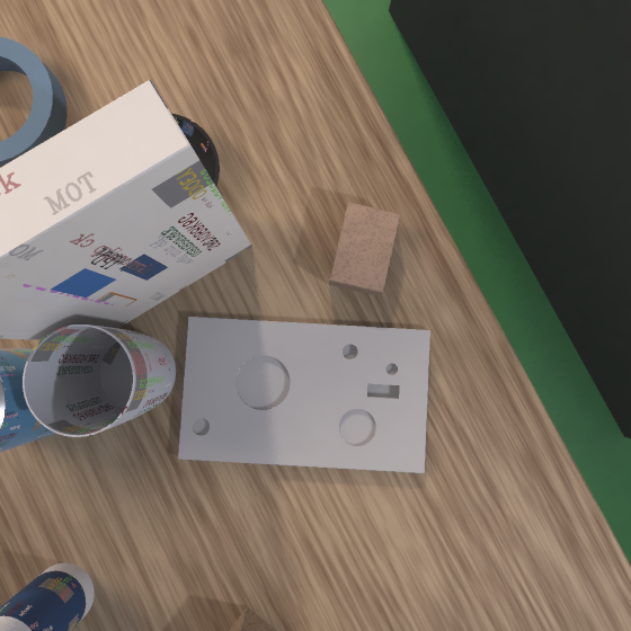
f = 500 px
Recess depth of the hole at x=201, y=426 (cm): 0.4
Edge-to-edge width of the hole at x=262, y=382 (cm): 4.5
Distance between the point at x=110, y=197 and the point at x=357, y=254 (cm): 22.0
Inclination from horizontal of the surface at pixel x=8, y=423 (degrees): 90
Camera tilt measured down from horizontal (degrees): 86
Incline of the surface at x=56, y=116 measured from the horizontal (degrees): 90
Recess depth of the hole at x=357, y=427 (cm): 0.3
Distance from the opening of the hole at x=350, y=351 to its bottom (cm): 0.6
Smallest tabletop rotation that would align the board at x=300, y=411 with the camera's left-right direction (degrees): 3
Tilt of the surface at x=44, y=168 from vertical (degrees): 90
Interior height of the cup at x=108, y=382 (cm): 10.4
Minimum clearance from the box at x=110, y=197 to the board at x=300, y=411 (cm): 2.4
